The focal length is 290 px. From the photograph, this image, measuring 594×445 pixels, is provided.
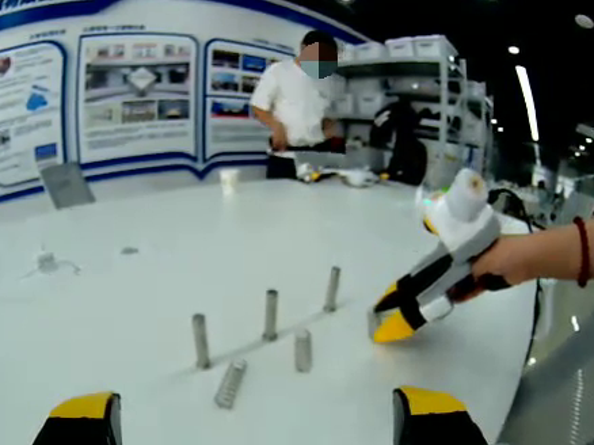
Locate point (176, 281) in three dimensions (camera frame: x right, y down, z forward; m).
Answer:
(-0.177, 0.086, 0.392)

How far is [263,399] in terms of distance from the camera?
211 millimetres

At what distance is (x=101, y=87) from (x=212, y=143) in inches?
41.67

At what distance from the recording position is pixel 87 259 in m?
0.428

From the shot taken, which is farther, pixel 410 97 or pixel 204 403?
pixel 410 97

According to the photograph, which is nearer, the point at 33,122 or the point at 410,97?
the point at 33,122

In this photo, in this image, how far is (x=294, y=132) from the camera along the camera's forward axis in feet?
5.438

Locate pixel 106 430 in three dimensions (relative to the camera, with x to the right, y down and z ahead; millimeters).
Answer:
(-59, 65, 58)

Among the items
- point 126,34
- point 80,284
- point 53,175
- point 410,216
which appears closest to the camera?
point 80,284

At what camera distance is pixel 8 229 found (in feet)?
1.842

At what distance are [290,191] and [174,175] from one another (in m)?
1.442

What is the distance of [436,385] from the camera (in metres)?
0.232

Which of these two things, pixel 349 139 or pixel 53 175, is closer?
pixel 53 175

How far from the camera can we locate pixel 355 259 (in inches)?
20.62

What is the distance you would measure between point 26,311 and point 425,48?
2.829 metres

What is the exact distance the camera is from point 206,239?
22.38 inches

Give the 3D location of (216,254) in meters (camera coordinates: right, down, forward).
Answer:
(-0.145, 0.056, 0.501)

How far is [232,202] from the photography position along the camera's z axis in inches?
35.68

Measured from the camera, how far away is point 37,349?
0.200 meters

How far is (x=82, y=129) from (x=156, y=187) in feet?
2.572

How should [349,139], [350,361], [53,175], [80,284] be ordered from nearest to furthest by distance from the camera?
[350,361] < [80,284] < [53,175] < [349,139]

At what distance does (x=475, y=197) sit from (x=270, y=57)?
275.2cm

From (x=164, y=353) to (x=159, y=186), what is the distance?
2142 mm
